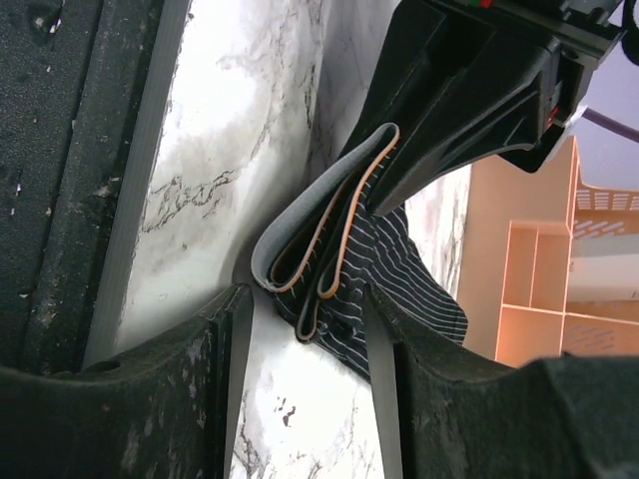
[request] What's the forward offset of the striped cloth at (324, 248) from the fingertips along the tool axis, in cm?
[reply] About 1.4 cm along the axis.
